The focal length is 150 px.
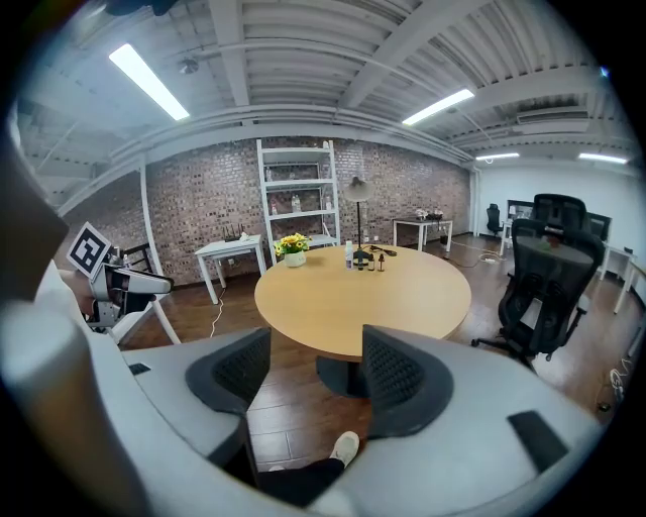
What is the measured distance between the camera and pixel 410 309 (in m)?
0.411

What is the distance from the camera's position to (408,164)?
2.953m

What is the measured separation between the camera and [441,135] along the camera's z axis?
8.968 feet

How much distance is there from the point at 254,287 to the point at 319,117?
115.52 inches

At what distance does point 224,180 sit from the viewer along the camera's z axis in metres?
2.123

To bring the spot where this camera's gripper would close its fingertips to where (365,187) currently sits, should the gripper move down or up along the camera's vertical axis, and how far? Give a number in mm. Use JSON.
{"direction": "up", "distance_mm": 384}

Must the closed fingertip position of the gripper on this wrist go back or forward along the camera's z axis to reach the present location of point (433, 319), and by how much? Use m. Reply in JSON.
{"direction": "forward", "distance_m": 0.243}

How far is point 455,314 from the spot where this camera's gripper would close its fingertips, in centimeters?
48.9

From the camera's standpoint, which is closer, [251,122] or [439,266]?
[439,266]

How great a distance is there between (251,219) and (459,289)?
2652mm

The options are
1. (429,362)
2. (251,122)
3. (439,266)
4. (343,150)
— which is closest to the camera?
(429,362)

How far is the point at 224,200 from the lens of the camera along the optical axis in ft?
7.228

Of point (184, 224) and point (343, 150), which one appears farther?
point (343, 150)

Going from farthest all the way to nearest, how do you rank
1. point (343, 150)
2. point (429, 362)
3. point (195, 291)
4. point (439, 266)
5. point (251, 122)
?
point (343, 150), point (195, 291), point (251, 122), point (439, 266), point (429, 362)

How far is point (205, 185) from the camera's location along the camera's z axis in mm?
2047

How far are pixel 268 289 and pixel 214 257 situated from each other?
1575mm

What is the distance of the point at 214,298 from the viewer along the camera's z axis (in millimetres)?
1796

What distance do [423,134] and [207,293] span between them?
512.5 cm

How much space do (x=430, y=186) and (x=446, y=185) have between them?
2.771 ft

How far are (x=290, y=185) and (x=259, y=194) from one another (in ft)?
2.344

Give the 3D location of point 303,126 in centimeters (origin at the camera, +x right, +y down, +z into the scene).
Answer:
(-28.7, -222.5, 221.5)

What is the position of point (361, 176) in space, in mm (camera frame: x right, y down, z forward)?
(826, -1504, 2735)

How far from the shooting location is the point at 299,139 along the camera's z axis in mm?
2279

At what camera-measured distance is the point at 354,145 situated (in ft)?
8.398

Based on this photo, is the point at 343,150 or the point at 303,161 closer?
the point at 303,161

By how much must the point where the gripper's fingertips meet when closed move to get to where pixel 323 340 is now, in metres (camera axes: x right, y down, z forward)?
(0.016, 0.165, 0.240)

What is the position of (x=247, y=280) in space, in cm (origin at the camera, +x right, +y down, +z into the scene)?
(-124.8, 47.4, 247.6)
